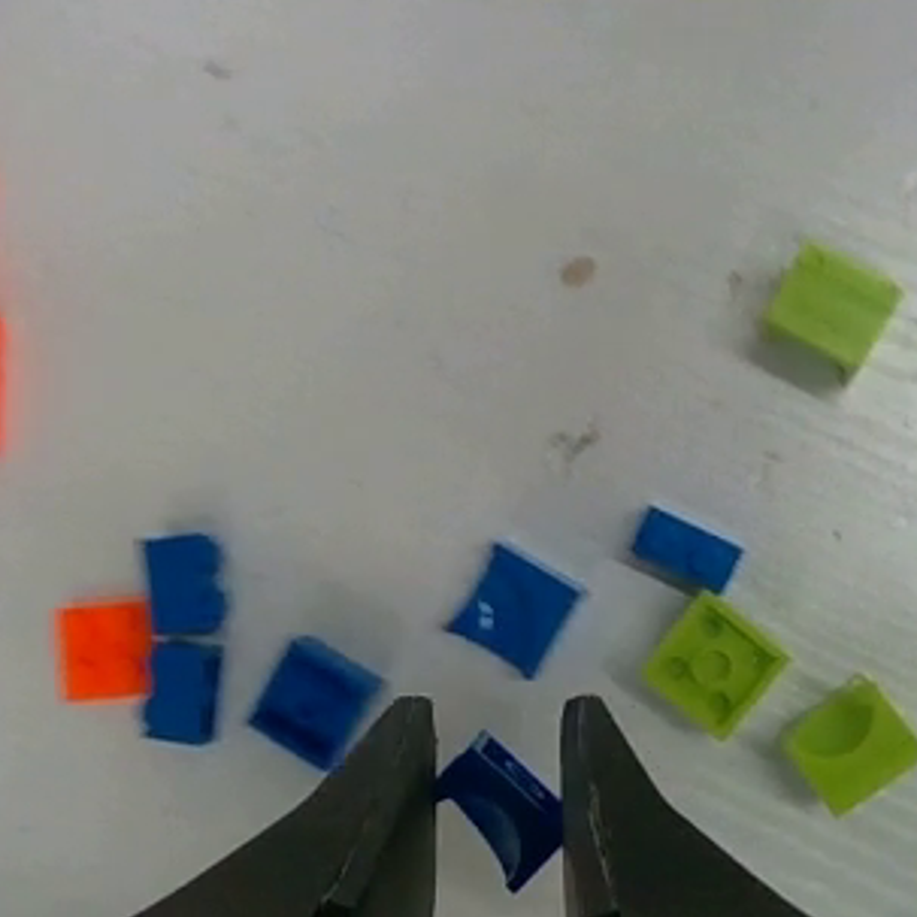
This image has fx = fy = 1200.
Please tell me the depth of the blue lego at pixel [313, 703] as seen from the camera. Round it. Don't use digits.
Nineteen centimetres

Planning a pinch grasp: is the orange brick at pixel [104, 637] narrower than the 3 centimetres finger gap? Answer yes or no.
Yes

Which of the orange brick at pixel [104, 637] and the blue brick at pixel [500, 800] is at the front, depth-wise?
The blue brick

